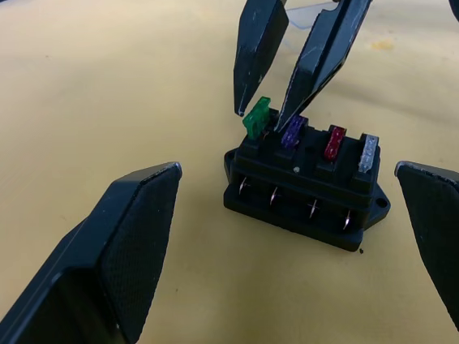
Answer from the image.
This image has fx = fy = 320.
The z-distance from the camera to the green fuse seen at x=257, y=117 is 5.4 in.
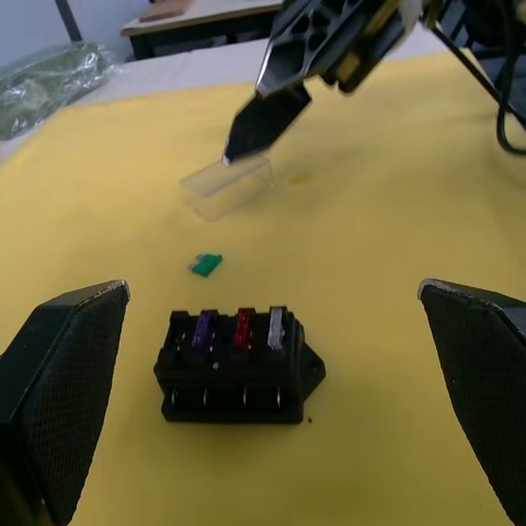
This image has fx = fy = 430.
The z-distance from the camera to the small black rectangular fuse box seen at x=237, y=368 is 6.9 in.
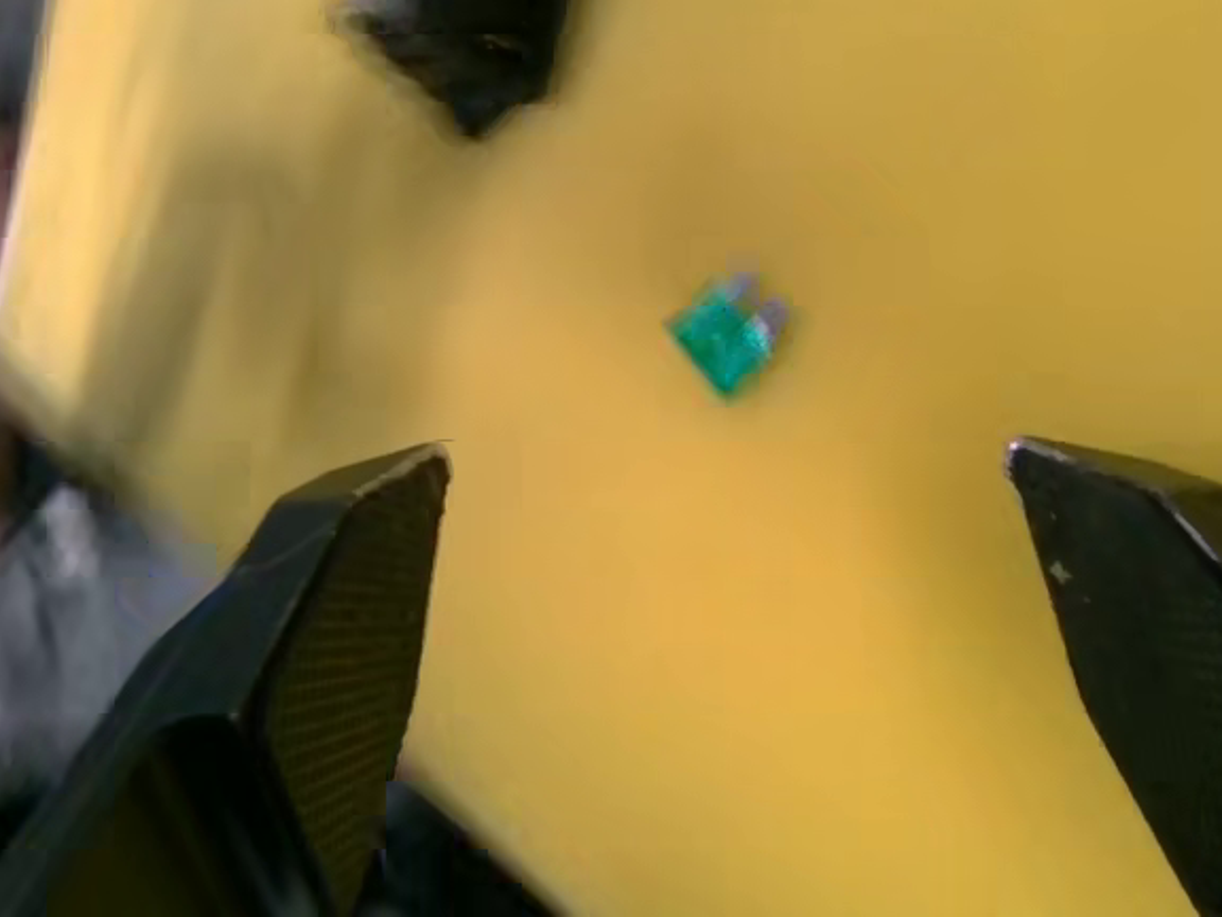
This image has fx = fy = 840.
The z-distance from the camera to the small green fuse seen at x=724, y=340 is 5.0 in.
